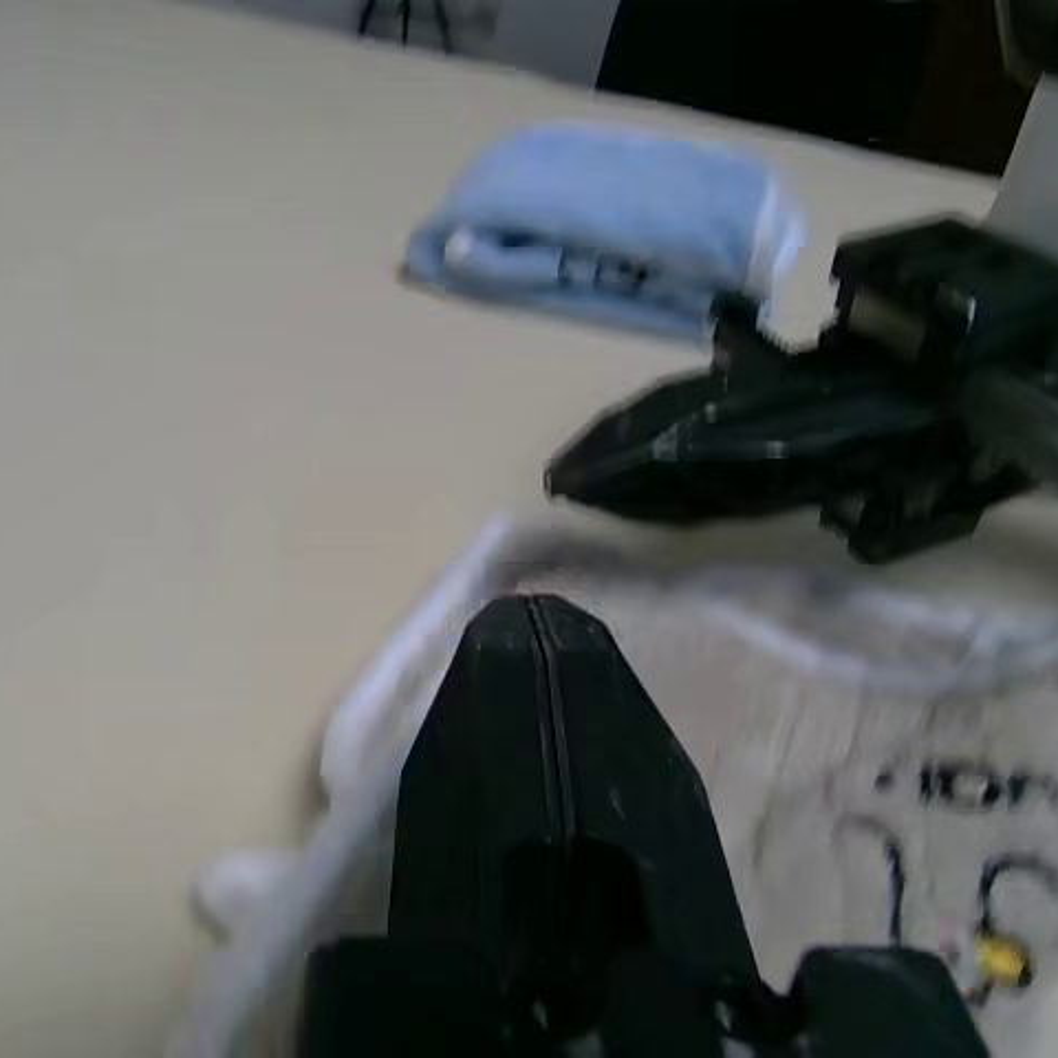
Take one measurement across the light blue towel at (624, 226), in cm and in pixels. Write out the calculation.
Physical span ~ 14.8 cm
Edges: (447, 195), (792, 256)
Apparent span = sqrt((792 - 447)**2 + (256 - 195)**2) = 350 px
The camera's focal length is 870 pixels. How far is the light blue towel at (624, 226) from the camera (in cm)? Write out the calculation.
Depth = focal length * physical span / apparent span = 870 * 14.8 / 350 = 36.8 cm
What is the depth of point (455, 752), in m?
0.087
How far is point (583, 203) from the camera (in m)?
0.359
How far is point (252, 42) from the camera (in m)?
0.712
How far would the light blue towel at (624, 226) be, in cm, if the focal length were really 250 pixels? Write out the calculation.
Depth = focal length * physical span / apparent span = 250 * 14.8 / 350 = 10.6 cm
